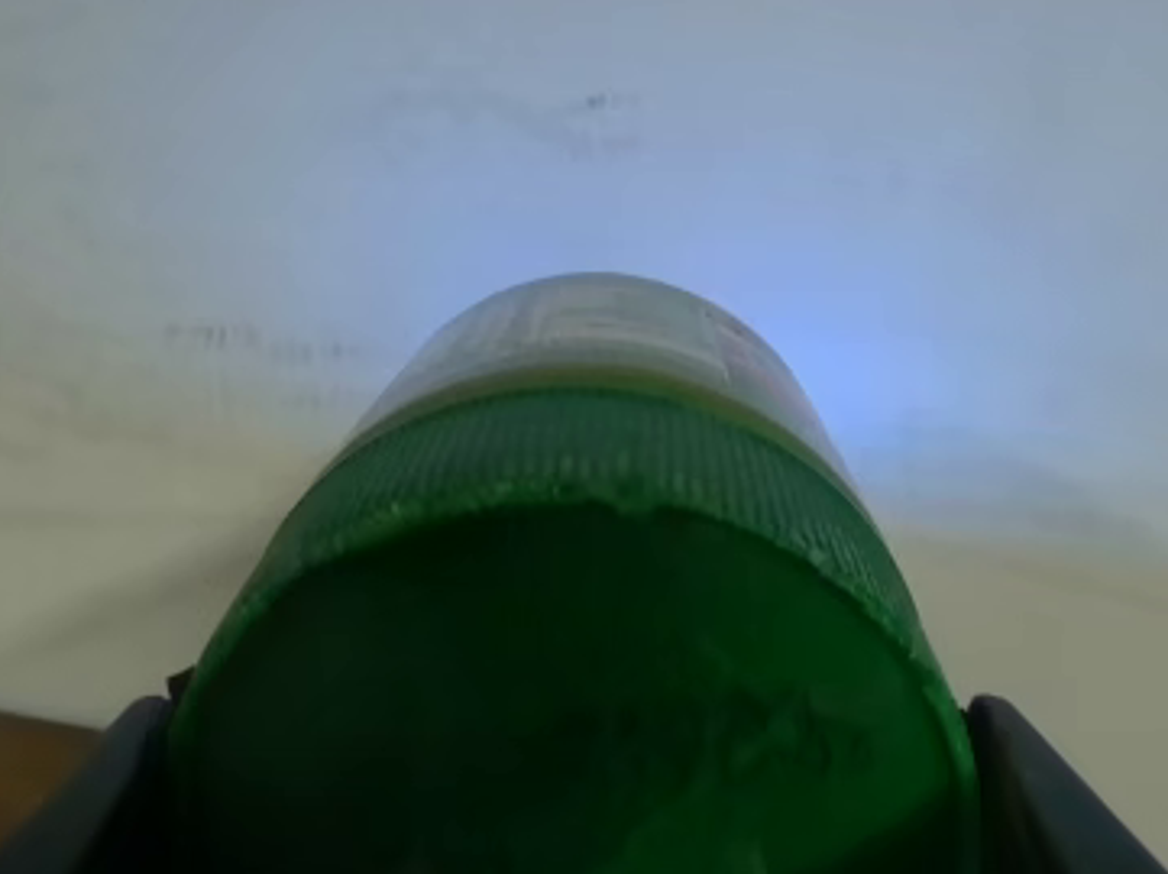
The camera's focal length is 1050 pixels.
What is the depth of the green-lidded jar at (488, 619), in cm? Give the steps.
Real size: about 4.8 cm
Edge pixels: (220, 621), (913, 617)
Apparent size = sqrt((913 - 220)^2 + (621 - 617)^2) = 693 px
Depth = focal length * real size / apparent size = 1050 * 4.8 / 693 = 7.3 cm
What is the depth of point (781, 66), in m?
0.184
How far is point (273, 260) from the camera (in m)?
0.231
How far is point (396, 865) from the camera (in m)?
0.074
